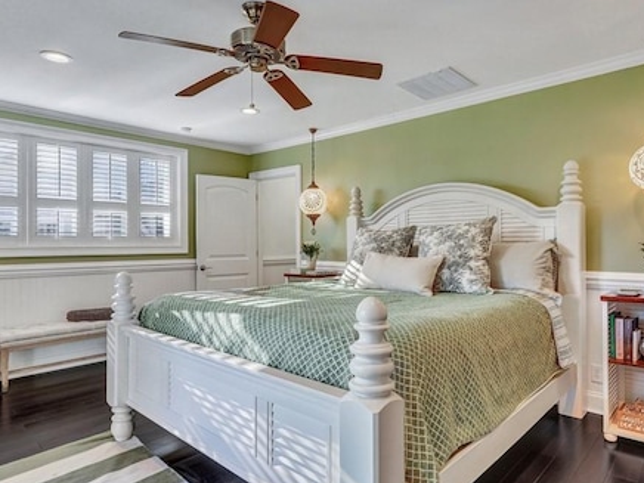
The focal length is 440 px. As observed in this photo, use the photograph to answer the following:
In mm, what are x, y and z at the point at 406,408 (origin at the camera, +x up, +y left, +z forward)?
(-544, -279, 1417)

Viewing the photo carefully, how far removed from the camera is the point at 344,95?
362 centimetres

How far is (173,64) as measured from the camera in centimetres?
299

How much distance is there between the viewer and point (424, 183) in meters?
3.95

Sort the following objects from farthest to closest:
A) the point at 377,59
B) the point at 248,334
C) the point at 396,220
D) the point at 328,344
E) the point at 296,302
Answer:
1. the point at 396,220
2. the point at 377,59
3. the point at 296,302
4. the point at 248,334
5. the point at 328,344

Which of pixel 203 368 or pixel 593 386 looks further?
pixel 593 386

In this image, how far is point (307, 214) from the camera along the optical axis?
15.6ft

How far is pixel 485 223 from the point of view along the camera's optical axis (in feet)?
10.1

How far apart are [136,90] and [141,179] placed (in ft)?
4.87

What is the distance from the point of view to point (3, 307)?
3.94 metres

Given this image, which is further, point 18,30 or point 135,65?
point 135,65

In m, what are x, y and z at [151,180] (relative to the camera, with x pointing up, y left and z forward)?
(0.67, 1.87, 4.93)

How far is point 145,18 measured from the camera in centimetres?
239

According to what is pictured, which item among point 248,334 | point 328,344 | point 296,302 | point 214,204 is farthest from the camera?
point 214,204

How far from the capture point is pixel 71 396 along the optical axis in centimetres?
343

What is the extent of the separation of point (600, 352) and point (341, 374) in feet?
7.50

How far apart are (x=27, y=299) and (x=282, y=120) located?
113 inches

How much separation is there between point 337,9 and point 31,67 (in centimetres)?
223

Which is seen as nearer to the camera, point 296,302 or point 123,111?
point 296,302

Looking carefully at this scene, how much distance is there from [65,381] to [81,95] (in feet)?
7.82

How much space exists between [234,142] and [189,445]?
3.85 m

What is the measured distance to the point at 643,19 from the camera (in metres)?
2.32

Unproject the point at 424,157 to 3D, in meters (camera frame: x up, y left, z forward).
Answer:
(0.77, -0.94, 3.96)
